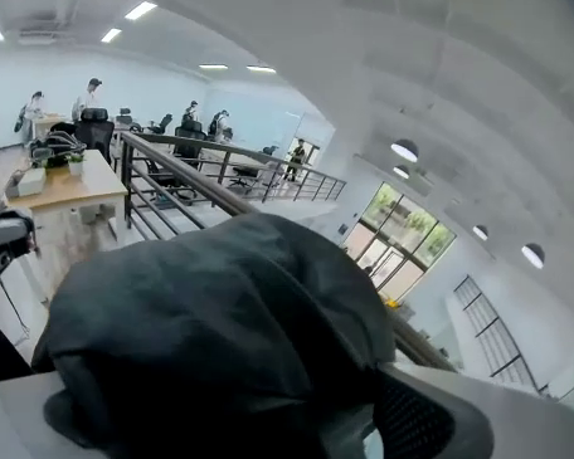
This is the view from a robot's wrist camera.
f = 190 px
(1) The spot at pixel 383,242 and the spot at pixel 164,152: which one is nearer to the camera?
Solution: In this photo, of the spot at pixel 383,242 and the spot at pixel 164,152, the one closer to the camera is the spot at pixel 164,152.
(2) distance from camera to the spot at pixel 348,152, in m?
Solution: The depth of the spot at pixel 348,152 is 6.33 meters.
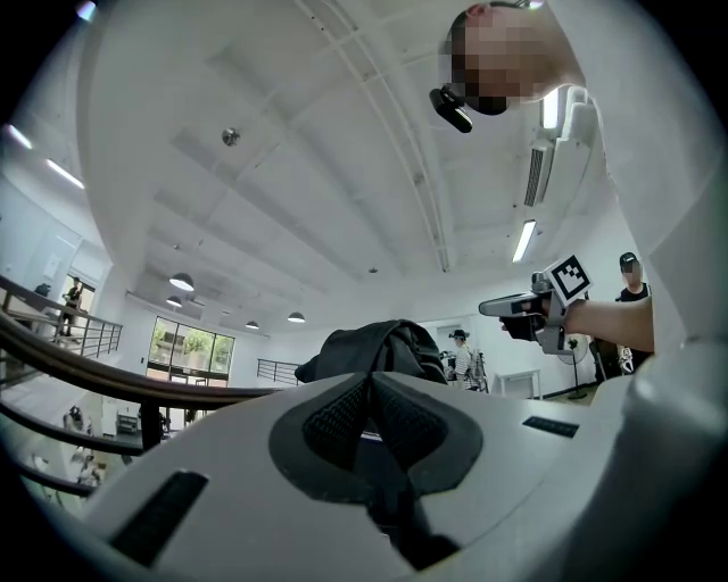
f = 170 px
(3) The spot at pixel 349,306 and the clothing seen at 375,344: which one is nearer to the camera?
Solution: In this photo, of the spot at pixel 349,306 and the clothing seen at 375,344, the one closer to the camera is the clothing seen at 375,344.
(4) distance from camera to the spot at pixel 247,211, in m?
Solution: The depth of the spot at pixel 247,211 is 2.81 meters.
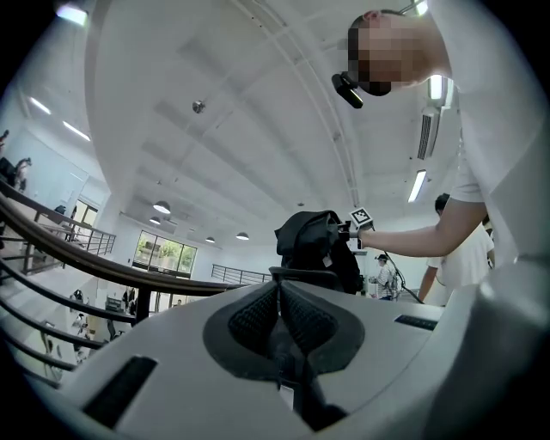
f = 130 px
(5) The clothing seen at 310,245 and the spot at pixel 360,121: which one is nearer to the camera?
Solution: In this photo, of the clothing seen at 310,245 and the spot at pixel 360,121, the one closer to the camera is the clothing seen at 310,245.
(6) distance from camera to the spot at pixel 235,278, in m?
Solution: The depth of the spot at pixel 235,278 is 6.26 meters.
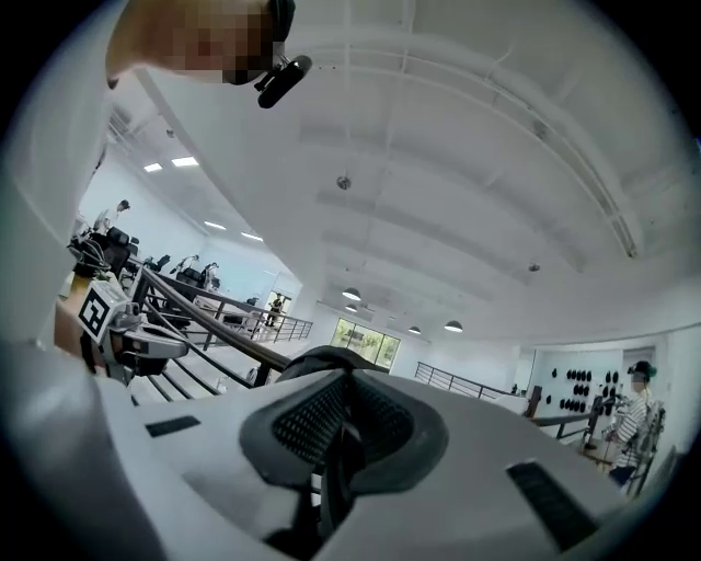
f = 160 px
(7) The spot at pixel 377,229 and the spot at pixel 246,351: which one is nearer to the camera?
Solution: In this photo, of the spot at pixel 377,229 and the spot at pixel 246,351, the one closer to the camera is the spot at pixel 246,351.
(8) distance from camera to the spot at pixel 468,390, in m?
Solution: The depth of the spot at pixel 468,390 is 3.84 meters.
